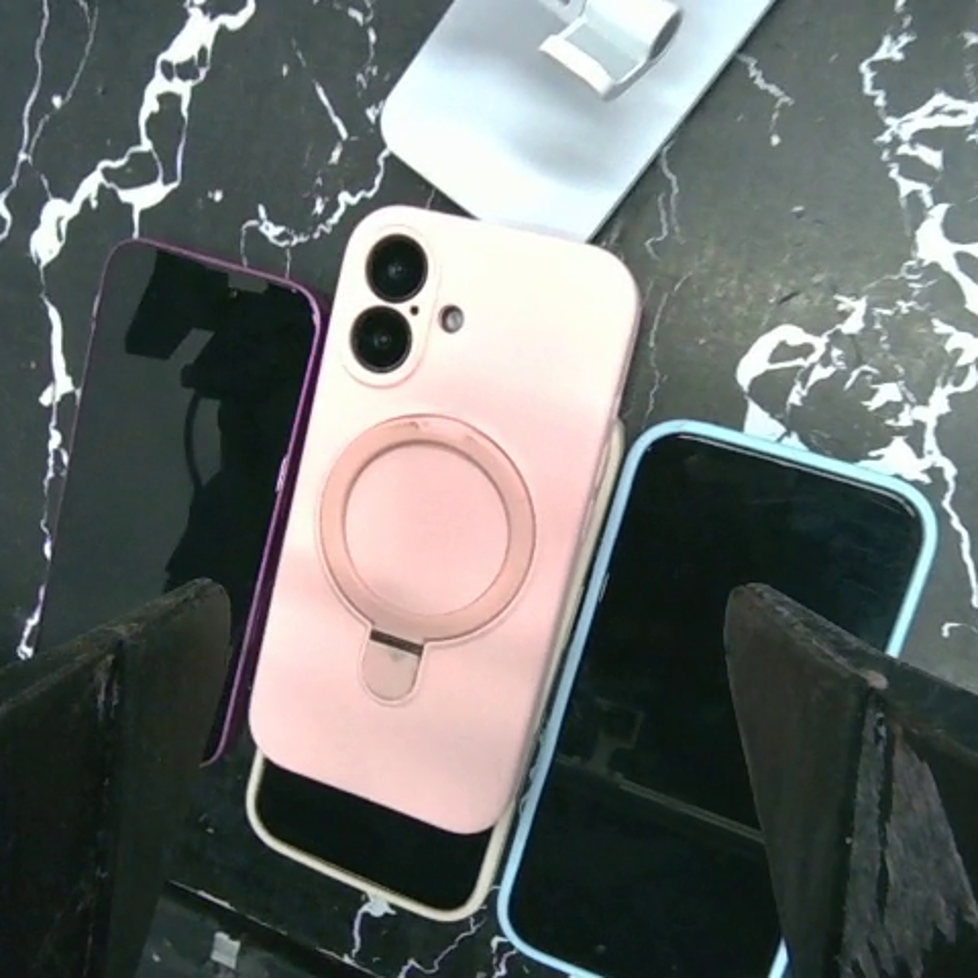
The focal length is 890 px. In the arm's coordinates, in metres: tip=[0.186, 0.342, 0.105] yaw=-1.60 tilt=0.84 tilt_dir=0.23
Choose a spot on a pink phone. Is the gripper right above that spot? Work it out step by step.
Pink phone: at (483, 316)
Where the gripper would land: (559, 550)
Gap right in the image ≈ -0.018 m
Gap up in the image ≈ 0.057 m
Image right, in the arm's axes = (cos(yaw), sin(yaw)) = (cos(-1.60), sin(-1.60)) = (-0.029, -1.000)
Image up, in the arm's axes = (-sin(yaw), cos(yaw)) = (1.000, -0.029)
Move = gap right * image right + gap up * image up = -0.018 * (-0.029, -1.000) + 0.057 * (1.000, -0.029) = (0.058, 0.016) m
New position = tip + move = (0.186, 0.342) + (0.058, 0.016) = (0.244, 0.358) m
Length of the move = sqrt(0.058^2 + 0.016^2) = 0.060 m
Lined up (within 0.02 m)? 0.060 >= 0.02, so no
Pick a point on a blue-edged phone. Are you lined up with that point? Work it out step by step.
Blue-edged phone: at (634, 887)
Where the gripper would land: (559, 550)
Gap right in the image ≈ 0.018 m
Gap up in the image ≈ -0.091 m
Image right, in the arm's axes = (cos(yaw), sin(yaw)) = (cos(-1.60), sin(-1.60)) = (-0.029, -1.000)
Image up, in the arm's axes = (-sin(yaw), cos(yaw)) = (1.000, -0.029)
Move = gap right * image right + gap up * image up = 0.018 * (-0.029, -1.000) + (-0.091) * (1.000, -0.029) = (-0.092, -0.015) m
New position = tip + move = (0.186, 0.342) + (-0.092, -0.015) = (0.094, 0.327) m
Length of the move = sqrt((-0.092)^2 + (-0.015)^2) = 0.093 m
Lined up (within 0.02 m)? 0.093 >= 0.02, so no
